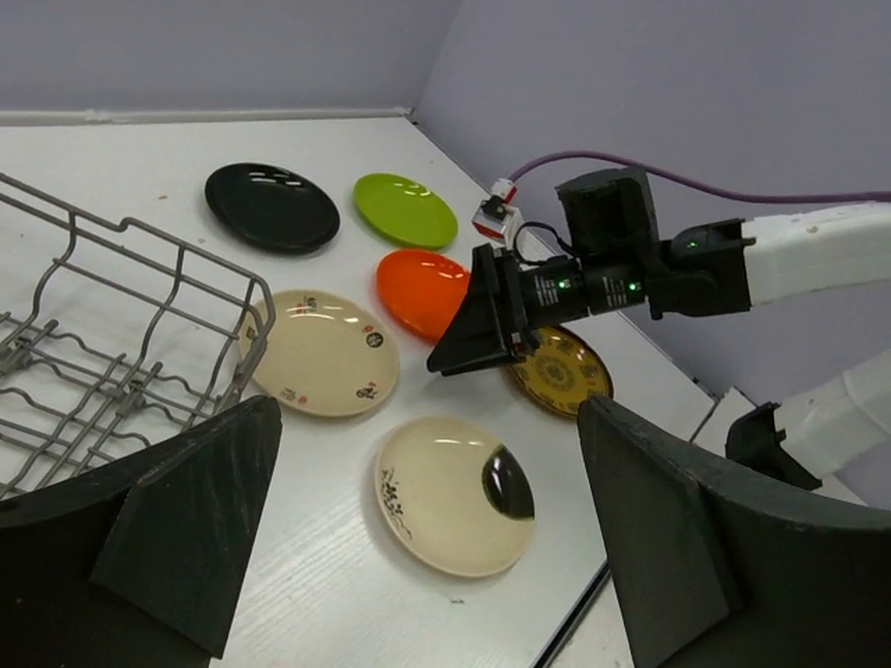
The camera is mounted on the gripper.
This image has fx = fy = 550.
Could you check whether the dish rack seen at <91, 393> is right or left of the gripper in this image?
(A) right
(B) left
B

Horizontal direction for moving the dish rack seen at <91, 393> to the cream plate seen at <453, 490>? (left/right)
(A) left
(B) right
B

